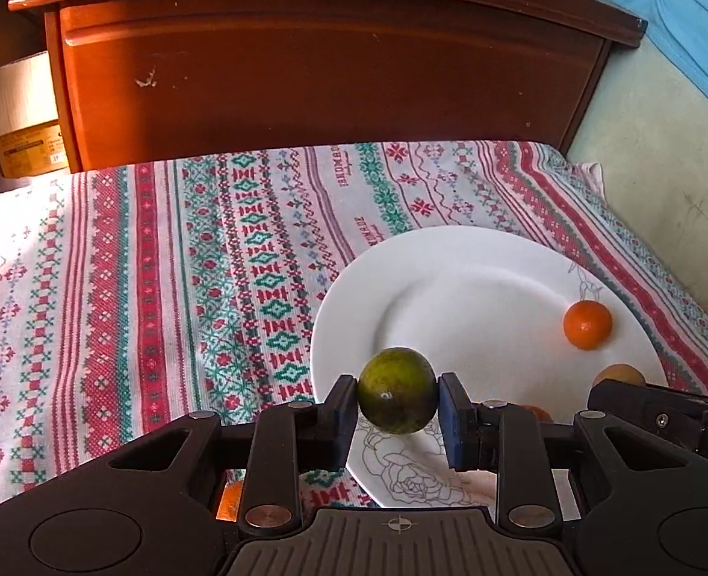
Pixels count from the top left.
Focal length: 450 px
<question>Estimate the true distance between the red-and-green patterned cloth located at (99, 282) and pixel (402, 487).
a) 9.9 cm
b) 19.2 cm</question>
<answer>b) 19.2 cm</answer>
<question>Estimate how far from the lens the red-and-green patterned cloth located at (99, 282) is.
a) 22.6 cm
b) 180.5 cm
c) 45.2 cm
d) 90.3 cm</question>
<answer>a) 22.6 cm</answer>
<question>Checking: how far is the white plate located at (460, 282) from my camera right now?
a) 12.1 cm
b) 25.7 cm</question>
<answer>b) 25.7 cm</answer>
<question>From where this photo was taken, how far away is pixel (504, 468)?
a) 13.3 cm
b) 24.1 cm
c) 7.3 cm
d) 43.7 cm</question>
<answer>c) 7.3 cm</answer>
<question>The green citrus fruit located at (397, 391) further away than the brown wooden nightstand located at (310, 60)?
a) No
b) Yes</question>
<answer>a) No</answer>
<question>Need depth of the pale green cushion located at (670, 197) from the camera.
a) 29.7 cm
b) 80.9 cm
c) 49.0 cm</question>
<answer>a) 29.7 cm</answer>
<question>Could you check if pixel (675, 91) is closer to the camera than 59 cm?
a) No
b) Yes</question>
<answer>b) Yes</answer>
